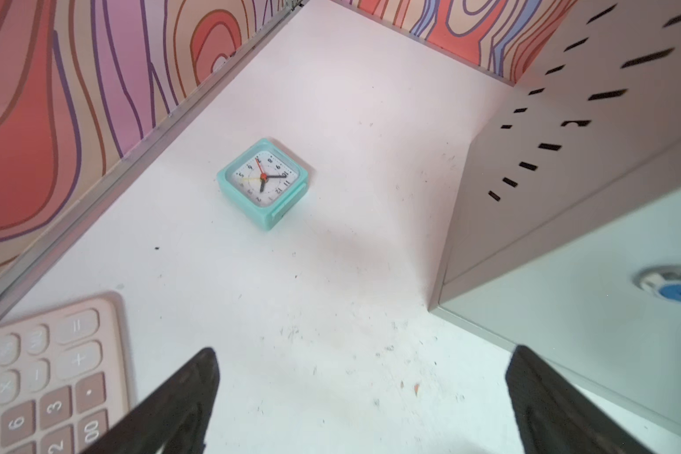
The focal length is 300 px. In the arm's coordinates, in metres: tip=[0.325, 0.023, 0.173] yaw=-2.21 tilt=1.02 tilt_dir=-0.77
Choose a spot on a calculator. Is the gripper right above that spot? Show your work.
Calculator: at (24, 377)
Where the gripper would land: (316, 380)
Gap right in the image ≈ -0.185 m
Gap up in the image ≈ 0.003 m
Image right, in the arm's axes = (cos(yaw), sin(yaw)) = (cos(-2.21), sin(-2.21)) = (-0.597, -0.803)
Image up, in the arm's axes = (-sin(yaw), cos(yaw)) = (0.803, -0.597)
Move = gap right · image right + gap up · image up = -0.185 · (-0.597, -0.803) + 0.003 · (0.803, -0.597) = (0.113, 0.147) m
Goal = tip + move = (0.325, 0.023) + (0.113, 0.147) = (0.438, 0.170) m
Distance to move = √(0.113² + 0.147²) = 0.185 m
Lined up (within 0.02 m)? 0.185 ≥ 0.02, so no
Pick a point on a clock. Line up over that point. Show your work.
Clock: at (262, 181)
Where the gripper would land: (316, 380)
Gap right in the image ≈ -0.061 m
Gap up in the image ≈ 0.145 m
Image right, in the arm's axes = (cos(yaw), sin(yaw)) = (cos(-2.21), sin(-2.21)) = (-0.597, -0.803)
Image up, in the arm's axes = (-sin(yaw), cos(yaw)) = (0.803, -0.597)
Move = gap right · image right + gap up · image up = -0.061 · (-0.597, -0.803) + 0.145 · (0.803, -0.597) = (0.153, -0.038) m
Goal = tip + move = (0.325, 0.023) + (0.153, -0.038) = (0.478, -0.015) m
Distance to move = √(0.153² + (-0.038)²) = 0.158 m
Lined up already (within 0.02 m)? 0.158 ≥ 0.02, so no
